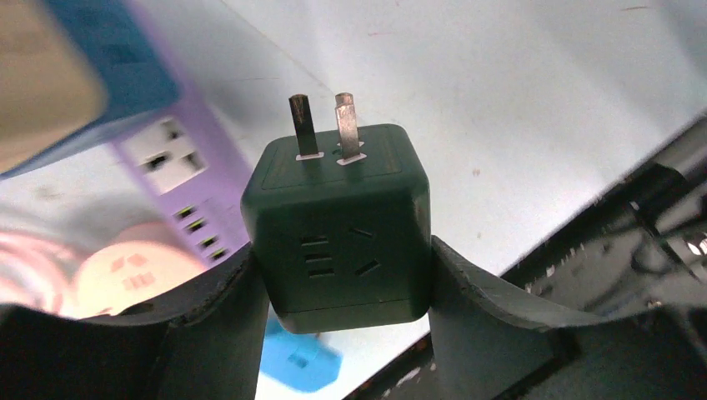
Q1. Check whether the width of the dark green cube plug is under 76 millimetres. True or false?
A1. true

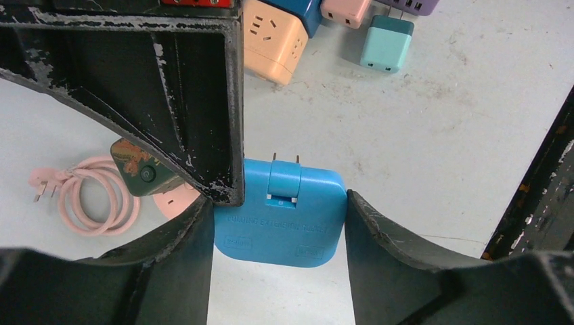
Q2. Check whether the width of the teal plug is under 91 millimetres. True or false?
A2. true

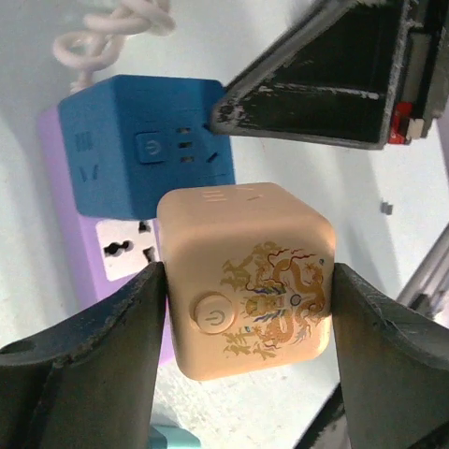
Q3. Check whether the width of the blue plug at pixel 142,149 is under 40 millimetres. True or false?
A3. false

